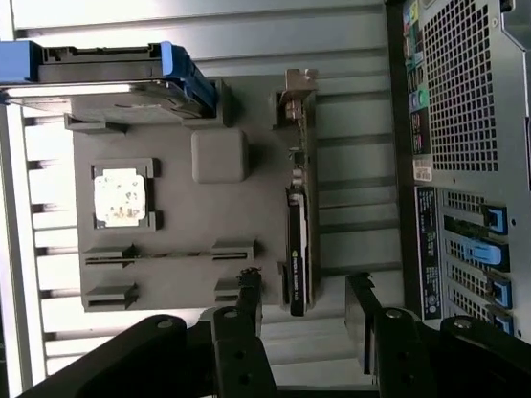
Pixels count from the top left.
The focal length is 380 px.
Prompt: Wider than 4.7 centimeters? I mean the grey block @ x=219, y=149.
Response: nope

